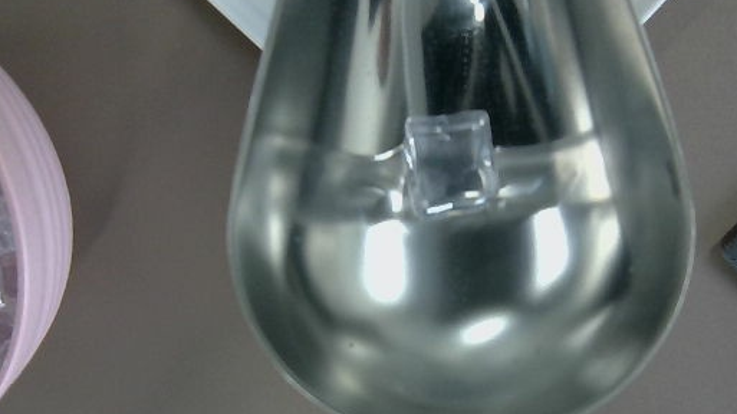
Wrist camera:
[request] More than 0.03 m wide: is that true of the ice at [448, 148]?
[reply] nope
